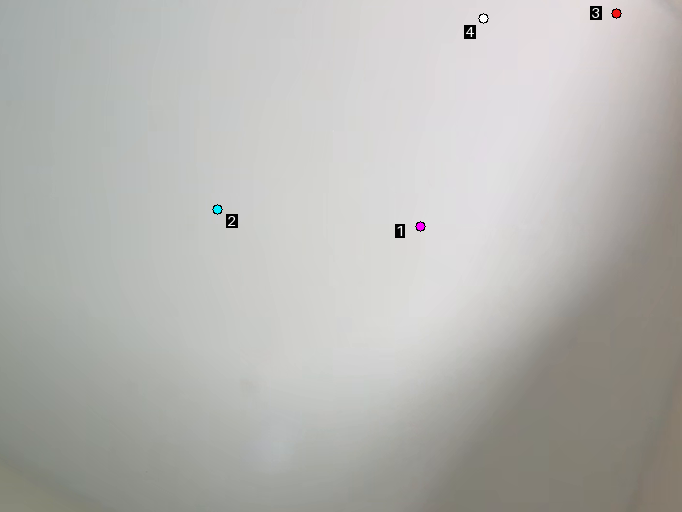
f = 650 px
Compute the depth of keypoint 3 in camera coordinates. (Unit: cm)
8.6
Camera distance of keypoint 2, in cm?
8.4
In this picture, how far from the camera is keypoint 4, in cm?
8.3
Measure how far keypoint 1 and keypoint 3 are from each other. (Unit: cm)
4.2
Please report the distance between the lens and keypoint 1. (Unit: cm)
8.1
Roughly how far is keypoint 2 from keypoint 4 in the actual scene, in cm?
4.2
